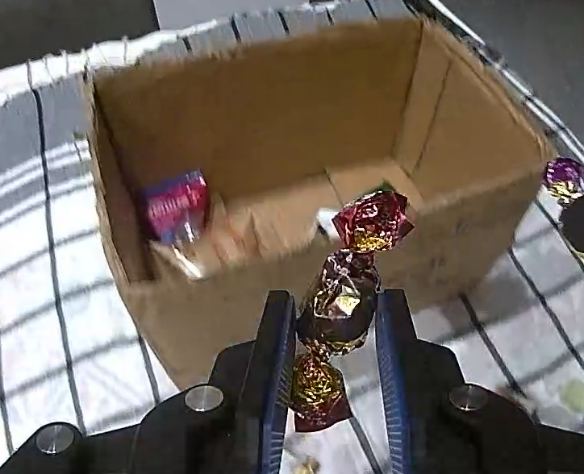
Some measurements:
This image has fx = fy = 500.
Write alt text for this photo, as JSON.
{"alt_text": "A black gripper holds a foil-wrapped candy in front of an open cardboard box on a checked cloth."}
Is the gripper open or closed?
The gripper is partly open, with its jaws closed around an object.
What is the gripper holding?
It is holding a shiny, twist-wrapped candy in dark red and gold foil.
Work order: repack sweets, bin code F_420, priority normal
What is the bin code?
The bin code is F_420.
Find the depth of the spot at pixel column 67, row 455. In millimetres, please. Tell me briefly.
Around 68 mm.
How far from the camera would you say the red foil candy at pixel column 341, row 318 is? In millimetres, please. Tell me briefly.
121 mm.
